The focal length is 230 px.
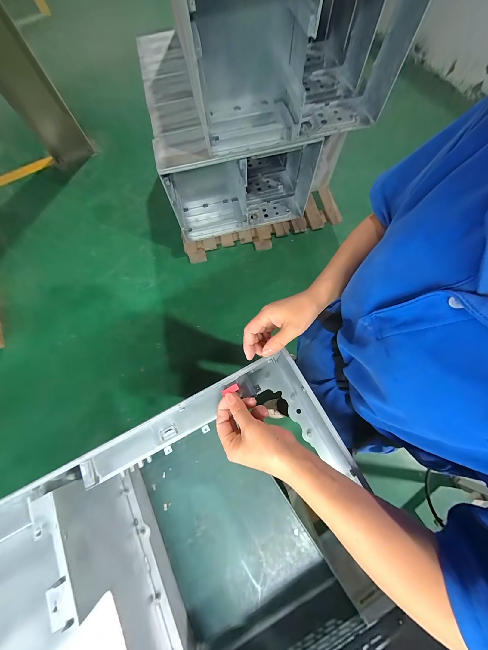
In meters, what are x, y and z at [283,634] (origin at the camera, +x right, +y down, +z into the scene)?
(0.068, 0.526, 0.389)

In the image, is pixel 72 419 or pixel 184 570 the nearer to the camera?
pixel 184 570

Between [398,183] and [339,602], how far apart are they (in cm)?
67.7

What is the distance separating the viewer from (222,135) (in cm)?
96.4

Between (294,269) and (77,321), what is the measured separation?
1.350 metres

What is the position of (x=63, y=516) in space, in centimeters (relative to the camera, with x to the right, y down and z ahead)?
(-22.6, 24.0, 28.6)

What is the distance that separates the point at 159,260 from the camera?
1.466 m

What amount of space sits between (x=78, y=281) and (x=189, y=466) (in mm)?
1505

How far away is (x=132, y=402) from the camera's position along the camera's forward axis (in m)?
1.230

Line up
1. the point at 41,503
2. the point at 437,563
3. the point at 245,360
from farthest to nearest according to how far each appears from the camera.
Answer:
the point at 245,360
the point at 41,503
the point at 437,563

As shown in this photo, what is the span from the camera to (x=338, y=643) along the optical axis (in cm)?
37.8

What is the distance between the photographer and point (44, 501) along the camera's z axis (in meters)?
0.284

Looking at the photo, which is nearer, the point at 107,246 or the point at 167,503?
the point at 167,503

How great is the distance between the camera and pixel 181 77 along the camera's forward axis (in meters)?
1.173

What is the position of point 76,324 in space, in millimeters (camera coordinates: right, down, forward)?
(-984, -3, 1345)

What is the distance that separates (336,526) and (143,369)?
1228 mm

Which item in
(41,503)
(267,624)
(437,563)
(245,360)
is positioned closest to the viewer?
(437,563)

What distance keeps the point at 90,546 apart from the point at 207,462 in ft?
0.695

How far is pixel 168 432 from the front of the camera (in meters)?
0.312

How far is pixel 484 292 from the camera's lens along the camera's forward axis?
0.518ft

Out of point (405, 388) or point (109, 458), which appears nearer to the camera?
point (405, 388)

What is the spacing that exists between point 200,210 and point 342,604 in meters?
1.588

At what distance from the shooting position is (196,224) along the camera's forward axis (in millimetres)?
1392
